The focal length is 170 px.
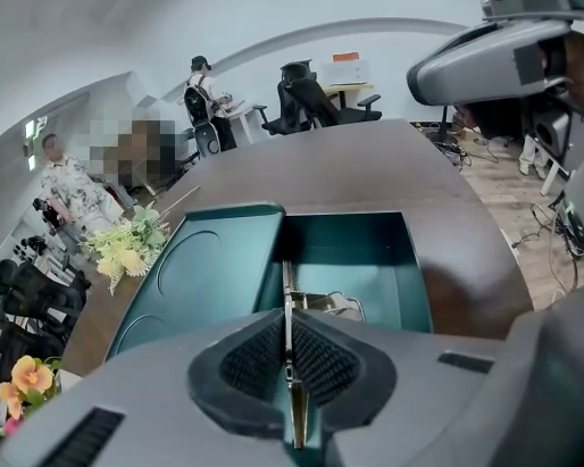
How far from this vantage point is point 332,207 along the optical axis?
261 millimetres

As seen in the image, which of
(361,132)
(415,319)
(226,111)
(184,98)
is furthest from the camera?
(226,111)

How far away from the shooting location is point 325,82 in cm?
146.9

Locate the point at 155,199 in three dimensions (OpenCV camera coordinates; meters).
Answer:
(-2.546, -0.605, 2.609)

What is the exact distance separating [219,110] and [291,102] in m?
0.807

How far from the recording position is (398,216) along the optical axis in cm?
15.0

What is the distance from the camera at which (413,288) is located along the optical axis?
0.399 feet

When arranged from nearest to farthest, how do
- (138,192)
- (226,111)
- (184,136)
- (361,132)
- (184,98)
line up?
1. (361,132)
2. (184,98)
3. (226,111)
4. (184,136)
5. (138,192)

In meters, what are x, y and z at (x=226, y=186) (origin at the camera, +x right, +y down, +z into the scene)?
(-0.162, -0.115, 0.398)

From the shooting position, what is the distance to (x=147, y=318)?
0.120 m

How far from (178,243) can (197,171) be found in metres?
0.506

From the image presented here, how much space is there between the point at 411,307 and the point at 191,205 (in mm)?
457

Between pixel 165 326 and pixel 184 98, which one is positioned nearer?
pixel 165 326

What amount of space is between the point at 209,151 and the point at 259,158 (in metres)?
1.739

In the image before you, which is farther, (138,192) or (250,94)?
(138,192)

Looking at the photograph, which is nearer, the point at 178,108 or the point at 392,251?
the point at 392,251

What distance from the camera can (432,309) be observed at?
0.137 metres

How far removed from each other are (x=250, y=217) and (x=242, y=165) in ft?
1.184

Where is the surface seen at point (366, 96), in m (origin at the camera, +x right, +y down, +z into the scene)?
(0.980, -1.732, 1.722)

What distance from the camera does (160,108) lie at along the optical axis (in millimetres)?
1908

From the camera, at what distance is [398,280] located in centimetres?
15.8

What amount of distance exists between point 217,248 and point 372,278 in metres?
0.161

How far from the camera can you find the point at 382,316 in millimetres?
149
